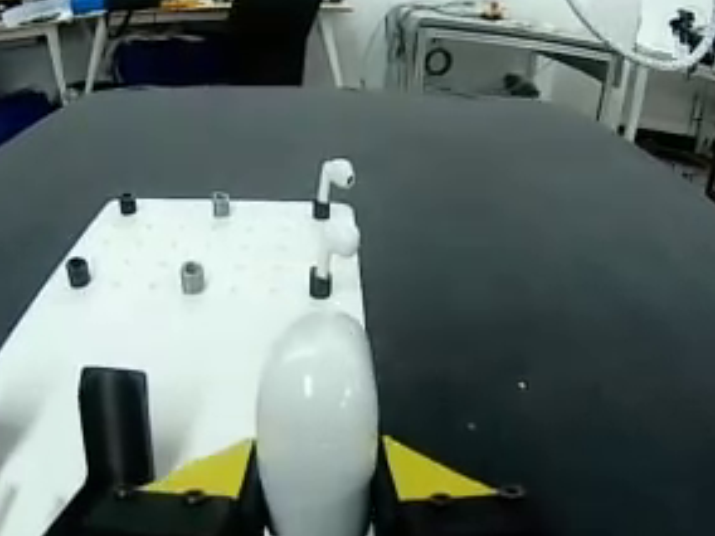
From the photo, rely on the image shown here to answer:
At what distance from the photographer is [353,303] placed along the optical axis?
0.248 meters

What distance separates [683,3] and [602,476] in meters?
3.657

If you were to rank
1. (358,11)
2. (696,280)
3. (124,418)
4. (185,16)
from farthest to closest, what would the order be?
(358,11) → (185,16) → (696,280) → (124,418)

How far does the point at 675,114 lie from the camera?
298.2 cm

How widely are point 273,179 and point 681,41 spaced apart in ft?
10.296

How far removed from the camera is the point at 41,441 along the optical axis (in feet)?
0.511

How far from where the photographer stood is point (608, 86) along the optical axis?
2243 millimetres

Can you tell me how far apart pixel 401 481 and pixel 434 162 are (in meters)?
0.366

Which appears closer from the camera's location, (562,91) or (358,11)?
(358,11)

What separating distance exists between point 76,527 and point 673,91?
3.720 metres

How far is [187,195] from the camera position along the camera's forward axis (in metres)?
0.355

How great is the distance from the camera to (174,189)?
360 millimetres

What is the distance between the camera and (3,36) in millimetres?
2120

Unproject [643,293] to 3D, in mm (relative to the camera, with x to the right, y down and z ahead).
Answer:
(170, 16, 283)

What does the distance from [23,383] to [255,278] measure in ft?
0.399

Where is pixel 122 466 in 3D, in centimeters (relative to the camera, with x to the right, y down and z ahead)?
(-6.5, 5.7, 13.2)

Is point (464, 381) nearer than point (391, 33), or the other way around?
point (464, 381)

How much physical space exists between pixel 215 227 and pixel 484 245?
0.162 metres

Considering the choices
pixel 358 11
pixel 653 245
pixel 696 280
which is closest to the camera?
pixel 696 280

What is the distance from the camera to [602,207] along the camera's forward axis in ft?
1.270

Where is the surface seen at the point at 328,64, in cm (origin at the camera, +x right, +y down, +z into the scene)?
(-15.3, -113.4, 280.6)

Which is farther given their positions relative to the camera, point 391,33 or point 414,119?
point 391,33

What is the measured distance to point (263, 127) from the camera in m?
0.494
